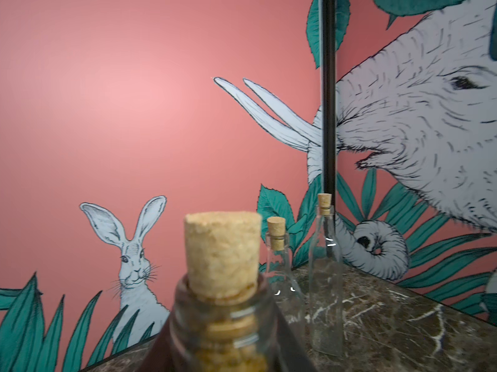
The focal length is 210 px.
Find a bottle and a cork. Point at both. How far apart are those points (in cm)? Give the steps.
Bottle: at (326, 265), depth ≈ 36.4 cm
Cork: at (323, 197), depth ≈ 37.2 cm
Gap across the image ≈ 11.1 cm
Depth gap = 37.2 − 36.4 = 0.8 cm
Distance = √(gap across the image² + depth gap²) = √(11.1² + 0.8²) = 11.1 cm
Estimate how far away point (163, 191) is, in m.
0.482
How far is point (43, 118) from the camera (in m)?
0.368
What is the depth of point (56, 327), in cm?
38.7
